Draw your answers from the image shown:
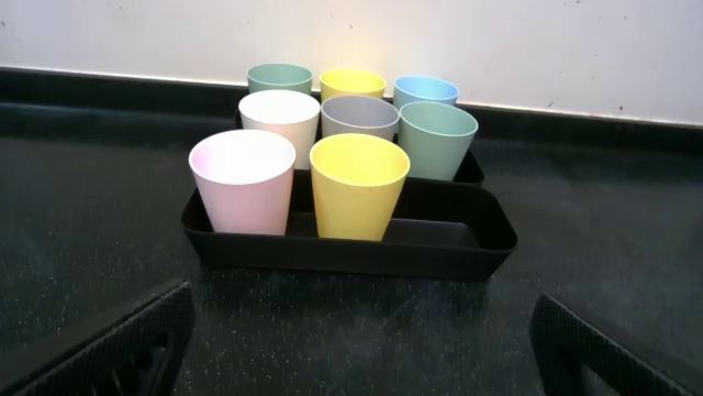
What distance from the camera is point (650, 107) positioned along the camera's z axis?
0.50 metres

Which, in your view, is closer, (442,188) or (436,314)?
(436,314)

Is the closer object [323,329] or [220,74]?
[323,329]

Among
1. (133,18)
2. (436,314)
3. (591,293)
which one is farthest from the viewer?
(133,18)

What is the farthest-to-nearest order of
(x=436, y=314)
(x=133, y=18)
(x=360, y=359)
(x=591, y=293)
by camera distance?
(x=133, y=18) → (x=591, y=293) → (x=436, y=314) → (x=360, y=359)

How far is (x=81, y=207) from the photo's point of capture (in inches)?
13.16

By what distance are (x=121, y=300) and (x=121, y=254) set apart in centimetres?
5.0

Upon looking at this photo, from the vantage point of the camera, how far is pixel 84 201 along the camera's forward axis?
0.34 metres

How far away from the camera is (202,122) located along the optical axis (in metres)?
0.50

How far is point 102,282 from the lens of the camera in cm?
26.9

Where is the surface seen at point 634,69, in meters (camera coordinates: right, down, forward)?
(0.388, -0.172, 0.470)

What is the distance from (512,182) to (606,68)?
0.21 metres

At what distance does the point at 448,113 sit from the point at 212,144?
235 millimetres

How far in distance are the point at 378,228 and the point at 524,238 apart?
0.567ft

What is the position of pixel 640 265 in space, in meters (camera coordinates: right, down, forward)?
(0.282, 0.063, 0.334)

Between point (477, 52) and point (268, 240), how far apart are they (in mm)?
374

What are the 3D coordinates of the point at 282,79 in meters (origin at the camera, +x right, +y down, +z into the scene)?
(-0.076, -0.149, 0.444)

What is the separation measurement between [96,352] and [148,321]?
0.044ft

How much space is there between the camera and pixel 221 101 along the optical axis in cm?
48.3

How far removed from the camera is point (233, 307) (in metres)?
0.26

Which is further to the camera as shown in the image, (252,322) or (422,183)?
(422,183)

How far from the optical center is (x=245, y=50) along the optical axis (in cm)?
46.0

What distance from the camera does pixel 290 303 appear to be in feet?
0.88
